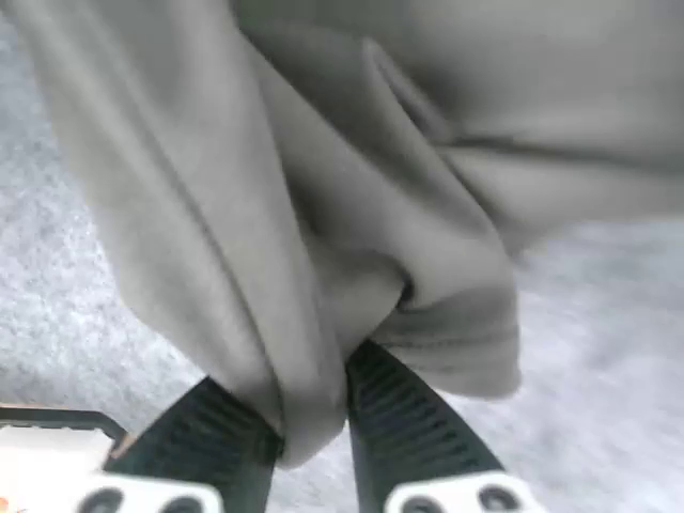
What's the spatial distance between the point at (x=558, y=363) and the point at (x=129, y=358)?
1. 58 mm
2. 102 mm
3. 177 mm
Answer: 3. 177 mm
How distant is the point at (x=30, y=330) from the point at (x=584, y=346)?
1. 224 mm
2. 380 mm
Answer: 1. 224 mm
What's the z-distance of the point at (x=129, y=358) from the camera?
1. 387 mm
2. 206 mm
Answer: 2. 206 mm
